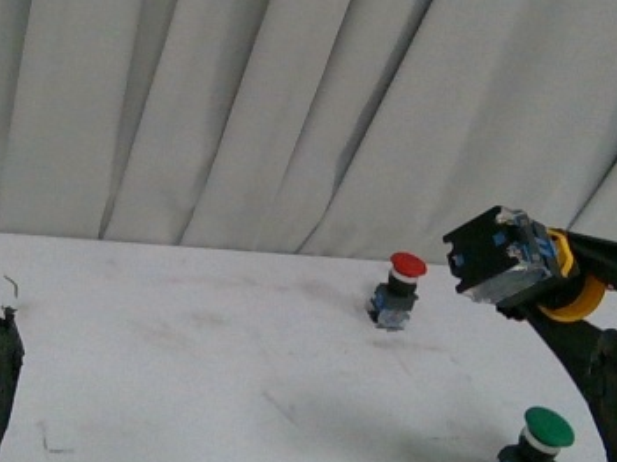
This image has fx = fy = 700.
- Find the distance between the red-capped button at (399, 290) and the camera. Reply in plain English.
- The estimated depth of the red-capped button at (399, 290) from the camera is 0.727 m.
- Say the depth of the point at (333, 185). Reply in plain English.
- From the look of it, the point at (333, 185) is 0.765 m from the camera.
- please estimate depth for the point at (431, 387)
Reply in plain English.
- From the viewpoint of this photo, the point at (431, 387) is 0.684 m away.
